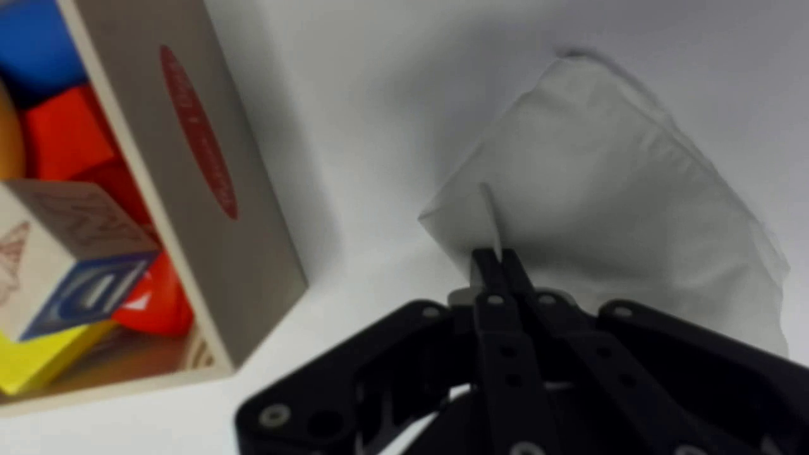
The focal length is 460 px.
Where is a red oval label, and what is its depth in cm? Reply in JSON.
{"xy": [194, 124], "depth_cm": 14.1}
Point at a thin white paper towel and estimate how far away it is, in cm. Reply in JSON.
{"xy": [627, 225], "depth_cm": 17.0}
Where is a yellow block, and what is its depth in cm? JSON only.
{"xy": [35, 359], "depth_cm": 13.0}
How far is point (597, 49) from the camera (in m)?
0.154
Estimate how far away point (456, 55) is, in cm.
16.1
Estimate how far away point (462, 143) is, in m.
0.169
